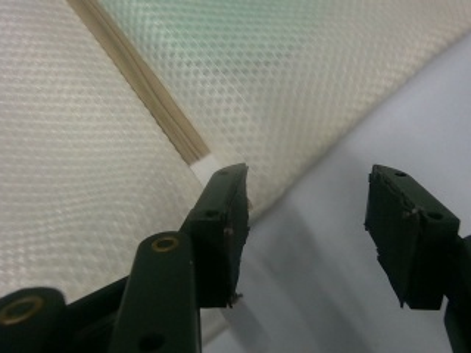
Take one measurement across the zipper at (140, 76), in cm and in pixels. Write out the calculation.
Physical size ≈ 1.2 cm
Endpoints: (130, 84), (150, 69)
Apparent size = √((150 − 130)² + (84 − 69)²) = 25 px
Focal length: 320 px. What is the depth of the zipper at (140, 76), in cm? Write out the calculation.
Depth = focal length × physical size ÷ apparent size = 320 × 1.2 ÷ 25 = 15.4 cm
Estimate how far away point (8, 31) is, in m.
0.15
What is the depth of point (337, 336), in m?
0.12
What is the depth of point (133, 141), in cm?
13.7
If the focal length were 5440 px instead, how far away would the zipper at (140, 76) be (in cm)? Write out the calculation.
Depth = focal length × physical size ÷ apparent size = 5440 × 1.2 ÷ 25 = 261.1 cm
